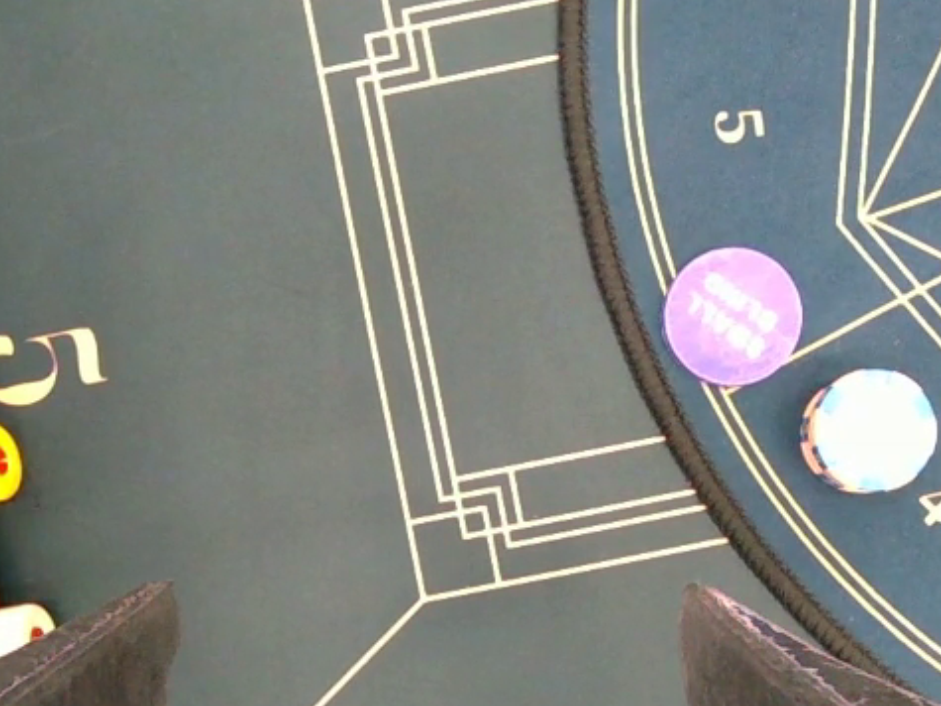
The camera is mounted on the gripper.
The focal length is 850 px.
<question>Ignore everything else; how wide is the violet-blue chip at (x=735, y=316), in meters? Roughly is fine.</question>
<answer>0.05</answer>
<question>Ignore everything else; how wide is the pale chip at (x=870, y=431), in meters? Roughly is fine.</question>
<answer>0.04</answer>
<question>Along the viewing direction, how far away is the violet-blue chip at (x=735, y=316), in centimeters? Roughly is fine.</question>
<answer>29</answer>
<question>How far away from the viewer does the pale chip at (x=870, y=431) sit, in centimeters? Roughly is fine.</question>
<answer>28</answer>
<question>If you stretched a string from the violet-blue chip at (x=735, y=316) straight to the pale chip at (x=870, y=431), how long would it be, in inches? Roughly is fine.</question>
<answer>2</answer>
